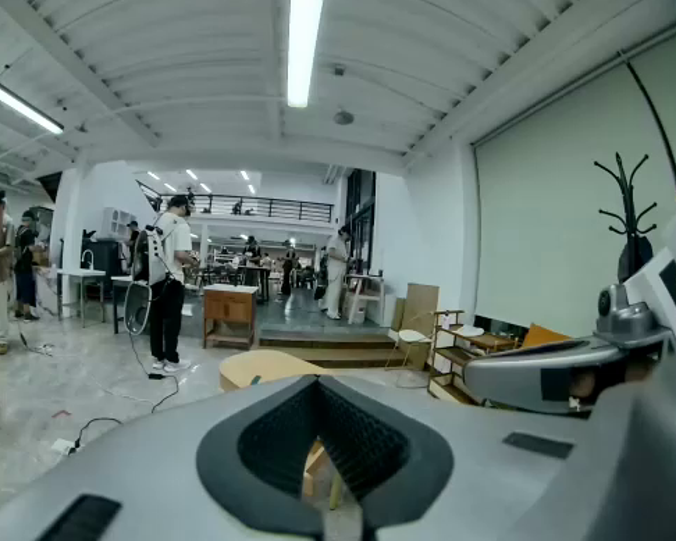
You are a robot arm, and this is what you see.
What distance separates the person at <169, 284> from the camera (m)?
1.50
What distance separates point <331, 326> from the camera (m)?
2.96
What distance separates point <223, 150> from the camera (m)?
2.50
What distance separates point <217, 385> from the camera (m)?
1.48
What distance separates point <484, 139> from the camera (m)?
1.84
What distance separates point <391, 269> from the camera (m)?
3.44
